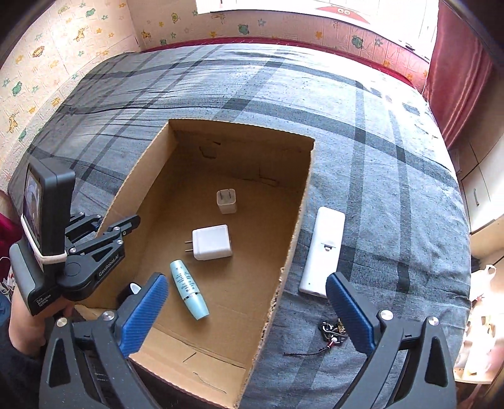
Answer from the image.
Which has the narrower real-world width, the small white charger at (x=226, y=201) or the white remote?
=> the small white charger
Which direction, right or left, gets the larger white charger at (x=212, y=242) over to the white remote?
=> right
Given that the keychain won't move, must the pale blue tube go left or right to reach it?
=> right
